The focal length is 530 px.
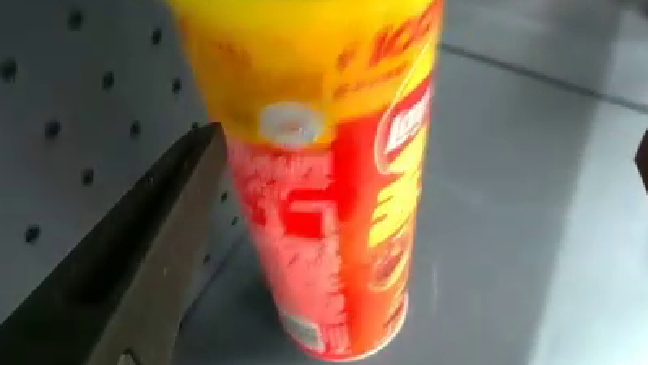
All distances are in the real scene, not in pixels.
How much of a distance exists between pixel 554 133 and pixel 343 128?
0.25 m

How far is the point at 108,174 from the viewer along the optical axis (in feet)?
0.65

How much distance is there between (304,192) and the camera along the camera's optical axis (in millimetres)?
146

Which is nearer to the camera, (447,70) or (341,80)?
(341,80)

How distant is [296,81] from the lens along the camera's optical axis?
4.47 inches

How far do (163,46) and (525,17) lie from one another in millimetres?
309

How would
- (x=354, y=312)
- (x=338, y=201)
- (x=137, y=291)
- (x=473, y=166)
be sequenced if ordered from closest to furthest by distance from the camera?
(x=137, y=291) → (x=338, y=201) → (x=354, y=312) → (x=473, y=166)

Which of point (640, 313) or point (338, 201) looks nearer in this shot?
point (338, 201)

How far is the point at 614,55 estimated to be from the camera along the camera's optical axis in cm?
37.4

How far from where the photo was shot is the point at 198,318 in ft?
0.91

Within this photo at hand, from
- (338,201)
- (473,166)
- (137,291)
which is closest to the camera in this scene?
(137,291)

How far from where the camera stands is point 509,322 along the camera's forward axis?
0.26 m

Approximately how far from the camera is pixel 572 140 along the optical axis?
0.33 metres

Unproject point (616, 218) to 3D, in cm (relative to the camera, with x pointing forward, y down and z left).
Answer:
(29.3, 2.1, -17.1)

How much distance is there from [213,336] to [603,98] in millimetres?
295

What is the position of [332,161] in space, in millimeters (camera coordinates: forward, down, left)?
(135, -5, -2)

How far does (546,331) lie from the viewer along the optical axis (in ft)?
0.84

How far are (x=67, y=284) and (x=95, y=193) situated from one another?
0.12 m

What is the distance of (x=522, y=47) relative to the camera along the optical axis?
0.38 m

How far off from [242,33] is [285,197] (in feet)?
0.18

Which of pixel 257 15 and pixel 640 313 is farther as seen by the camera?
pixel 640 313

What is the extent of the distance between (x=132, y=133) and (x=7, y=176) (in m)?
0.05

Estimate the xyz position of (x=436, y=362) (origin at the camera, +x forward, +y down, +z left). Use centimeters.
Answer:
(25.4, 8.7, -5.4)
